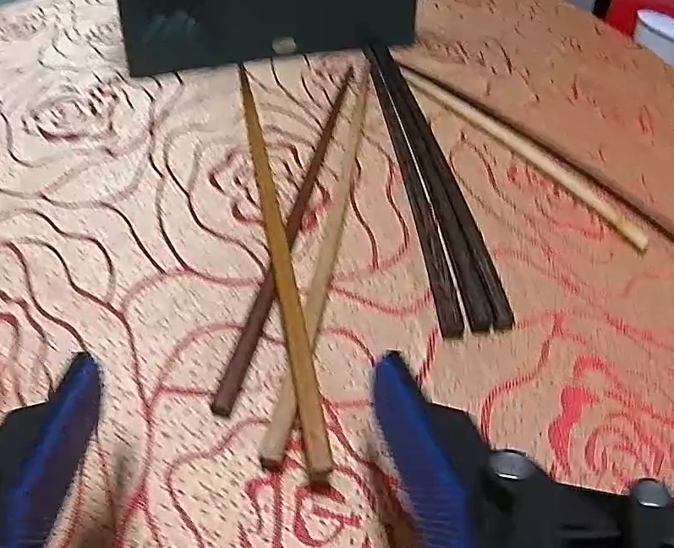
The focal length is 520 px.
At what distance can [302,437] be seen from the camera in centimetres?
14.2

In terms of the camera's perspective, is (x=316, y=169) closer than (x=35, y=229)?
No

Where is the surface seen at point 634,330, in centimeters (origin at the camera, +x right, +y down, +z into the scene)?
(12.1, 2.4, 18.5)

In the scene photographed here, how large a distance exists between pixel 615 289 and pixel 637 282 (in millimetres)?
15

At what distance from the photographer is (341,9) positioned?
1.050 feet

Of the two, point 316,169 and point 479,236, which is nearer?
point 479,236

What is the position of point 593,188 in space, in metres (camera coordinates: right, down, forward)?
(0.138, -0.042, 0.251)

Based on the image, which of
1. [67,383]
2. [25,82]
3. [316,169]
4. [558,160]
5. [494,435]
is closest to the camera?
[67,383]

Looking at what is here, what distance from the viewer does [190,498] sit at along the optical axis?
0.426ft

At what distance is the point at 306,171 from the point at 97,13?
324mm

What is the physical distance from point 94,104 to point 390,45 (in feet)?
0.699

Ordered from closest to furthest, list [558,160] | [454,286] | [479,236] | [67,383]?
[67,383], [454,286], [479,236], [558,160]

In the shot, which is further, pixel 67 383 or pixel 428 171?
pixel 428 171

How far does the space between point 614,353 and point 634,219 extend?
0.095m

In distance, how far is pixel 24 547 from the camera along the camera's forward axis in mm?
60

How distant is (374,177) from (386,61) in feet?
0.437

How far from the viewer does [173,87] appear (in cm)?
29.3

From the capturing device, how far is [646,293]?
0.656 feet

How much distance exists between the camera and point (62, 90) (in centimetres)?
28.8

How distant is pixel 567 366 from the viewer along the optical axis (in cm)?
17.2

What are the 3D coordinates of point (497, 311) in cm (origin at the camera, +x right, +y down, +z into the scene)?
(5.8, 1.4, 18.1)

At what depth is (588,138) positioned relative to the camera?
0.289 metres

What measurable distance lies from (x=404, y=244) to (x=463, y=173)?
64mm
